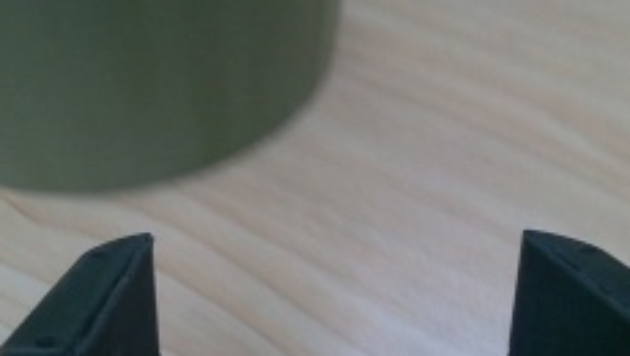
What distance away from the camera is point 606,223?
17.8cm

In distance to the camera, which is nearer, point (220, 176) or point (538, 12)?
point (220, 176)

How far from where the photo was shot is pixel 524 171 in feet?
0.62

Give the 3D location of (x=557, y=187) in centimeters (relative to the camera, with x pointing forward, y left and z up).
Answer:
(18.6, -7.4, -0.3)

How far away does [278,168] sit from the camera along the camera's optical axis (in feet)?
0.62

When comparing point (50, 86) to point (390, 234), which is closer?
point (50, 86)

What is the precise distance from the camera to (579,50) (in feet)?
0.77

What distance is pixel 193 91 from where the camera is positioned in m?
0.16

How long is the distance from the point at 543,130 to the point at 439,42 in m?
0.06

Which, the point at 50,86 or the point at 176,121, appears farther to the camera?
the point at 176,121

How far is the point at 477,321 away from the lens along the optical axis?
154 mm

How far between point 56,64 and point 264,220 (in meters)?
0.07

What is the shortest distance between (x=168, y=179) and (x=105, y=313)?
0.363 feet

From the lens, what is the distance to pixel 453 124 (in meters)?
0.20

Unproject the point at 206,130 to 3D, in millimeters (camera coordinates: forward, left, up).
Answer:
(174, 32, 14)

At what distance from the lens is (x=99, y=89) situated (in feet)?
0.48

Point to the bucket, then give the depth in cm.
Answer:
[75, 36], 13.5 cm

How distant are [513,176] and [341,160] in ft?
0.18
